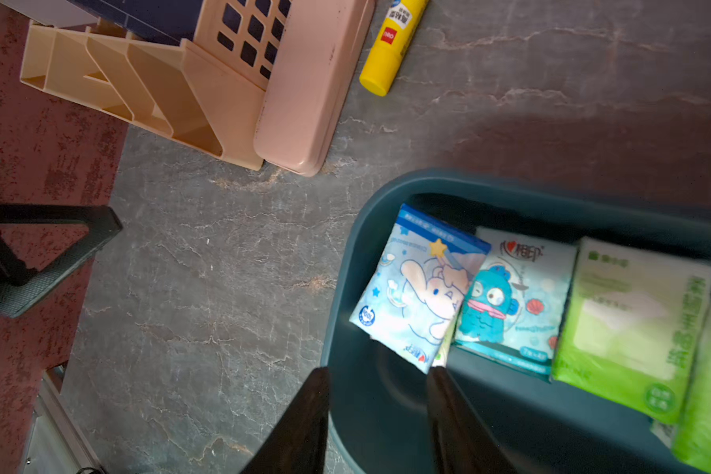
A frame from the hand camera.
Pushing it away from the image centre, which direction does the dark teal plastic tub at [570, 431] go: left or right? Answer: Right.
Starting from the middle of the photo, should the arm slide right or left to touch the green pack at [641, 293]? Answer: Right.
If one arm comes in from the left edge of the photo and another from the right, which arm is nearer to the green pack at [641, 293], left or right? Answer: Right.
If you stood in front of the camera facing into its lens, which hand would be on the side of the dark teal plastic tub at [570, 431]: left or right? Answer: Left.
